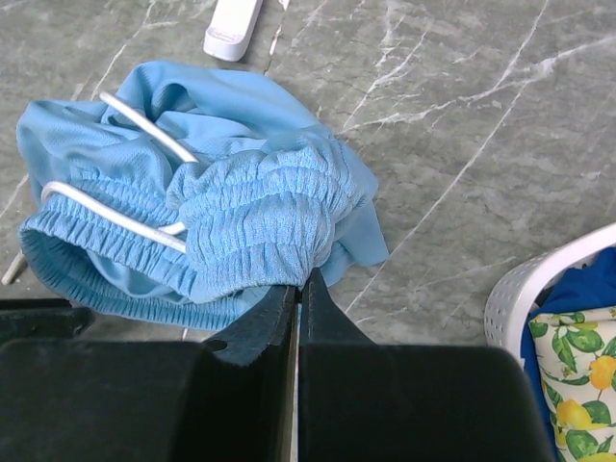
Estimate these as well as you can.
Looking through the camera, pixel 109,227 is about 20.1 cm away.
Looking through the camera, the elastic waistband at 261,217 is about 15.5 cm away.
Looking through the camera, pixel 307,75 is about 32.2 cm away.
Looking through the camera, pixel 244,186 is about 17.0 cm away.
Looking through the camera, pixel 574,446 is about 25.9 cm away.
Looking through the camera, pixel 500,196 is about 32.8 cm away.
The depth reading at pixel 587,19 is 32.6 cm.
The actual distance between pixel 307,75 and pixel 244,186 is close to 19.0 cm.
